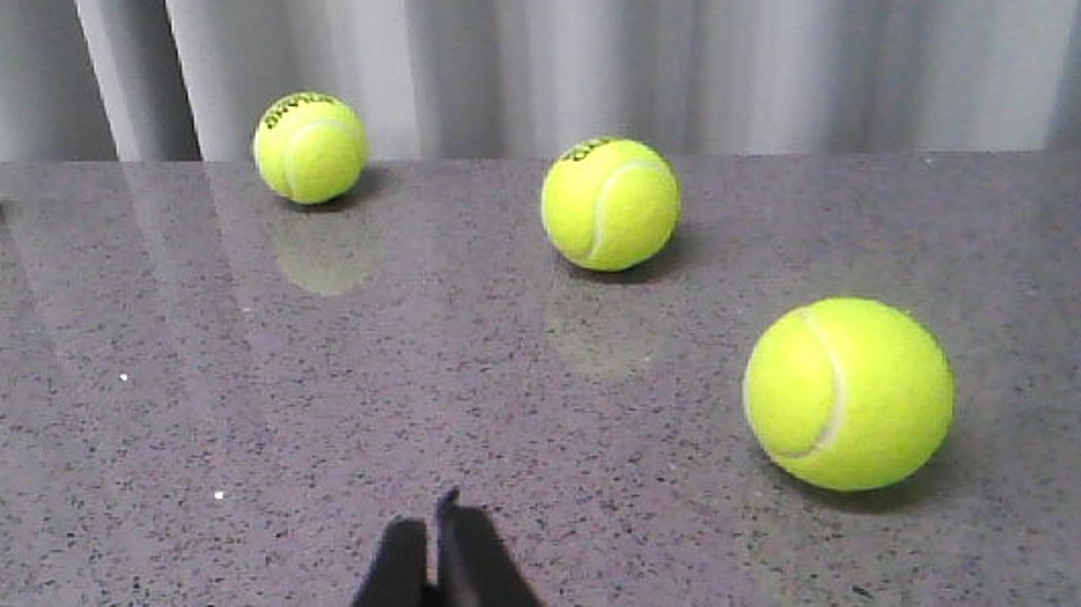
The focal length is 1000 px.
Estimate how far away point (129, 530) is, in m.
0.371
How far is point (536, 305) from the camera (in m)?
0.482
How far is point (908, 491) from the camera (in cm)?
34.5
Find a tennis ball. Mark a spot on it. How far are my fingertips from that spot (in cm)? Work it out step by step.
Where the fingertips would meet: pixel (441, 587), depth ≈ 11.7 cm
Tennis ball: pixel (847, 379), depth ≈ 32.0 cm
Ahead = object depth − fingertip depth = 32.0 − 11.7 = 20.3 cm
Right of the fingertips ≈ 13.0 cm
Down from the fingertips ≈ -1.2 cm
Straight-line distance = √(ahead² + right² + down²) = √(20.3² + 13.0² + (-1.2)²) = 24.1 cm
